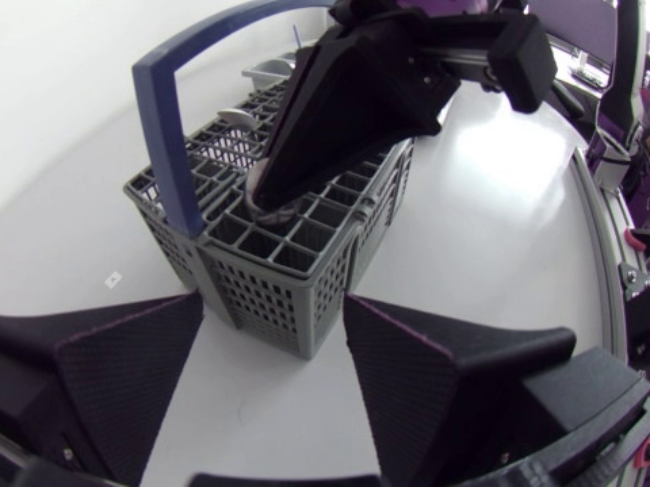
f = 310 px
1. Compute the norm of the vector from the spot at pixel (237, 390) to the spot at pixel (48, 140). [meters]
Approximately 0.577 meters.
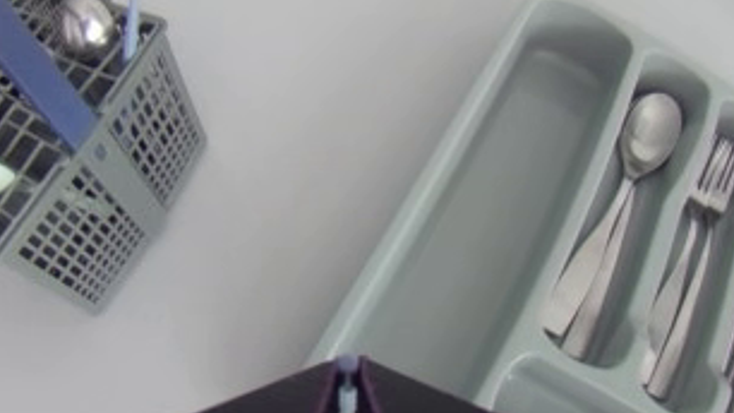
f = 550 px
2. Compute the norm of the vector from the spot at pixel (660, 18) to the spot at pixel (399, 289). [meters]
Approximately 0.351 meters.
